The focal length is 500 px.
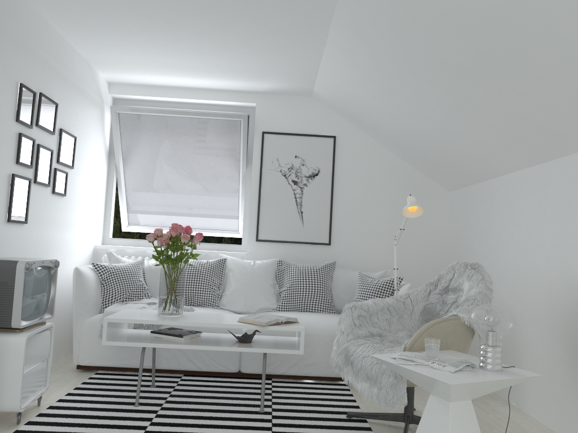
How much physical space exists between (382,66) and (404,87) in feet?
0.74

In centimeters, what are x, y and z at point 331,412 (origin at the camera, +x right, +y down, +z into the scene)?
(26, 120, 305)

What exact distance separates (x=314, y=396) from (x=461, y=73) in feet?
7.40

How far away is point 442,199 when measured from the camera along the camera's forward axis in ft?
16.1

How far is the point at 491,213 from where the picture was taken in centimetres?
395

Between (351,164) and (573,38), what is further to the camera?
(351,164)

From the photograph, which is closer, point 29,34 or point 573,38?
point 573,38

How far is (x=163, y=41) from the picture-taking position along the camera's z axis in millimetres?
3757

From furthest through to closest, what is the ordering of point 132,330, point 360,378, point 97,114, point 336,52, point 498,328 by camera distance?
point 97,114 > point 336,52 > point 132,330 > point 360,378 > point 498,328

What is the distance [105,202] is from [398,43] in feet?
10.7

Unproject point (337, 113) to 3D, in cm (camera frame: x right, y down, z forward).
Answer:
(48, -101, 487)

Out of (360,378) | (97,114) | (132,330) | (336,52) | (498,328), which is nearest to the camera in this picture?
(498,328)

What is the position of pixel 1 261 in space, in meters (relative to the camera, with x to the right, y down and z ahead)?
(-1.48, 0.23, 2.58)

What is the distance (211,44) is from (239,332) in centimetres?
217

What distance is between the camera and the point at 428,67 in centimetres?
304

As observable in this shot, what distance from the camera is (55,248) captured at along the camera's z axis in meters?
3.84

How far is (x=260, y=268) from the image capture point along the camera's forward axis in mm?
4352

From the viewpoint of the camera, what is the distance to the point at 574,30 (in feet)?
6.75

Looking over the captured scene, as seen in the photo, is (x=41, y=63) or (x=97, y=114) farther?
(x=97, y=114)

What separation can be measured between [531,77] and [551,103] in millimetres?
205

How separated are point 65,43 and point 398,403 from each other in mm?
3455

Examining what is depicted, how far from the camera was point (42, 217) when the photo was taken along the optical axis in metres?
3.60

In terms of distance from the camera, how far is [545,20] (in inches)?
82.9
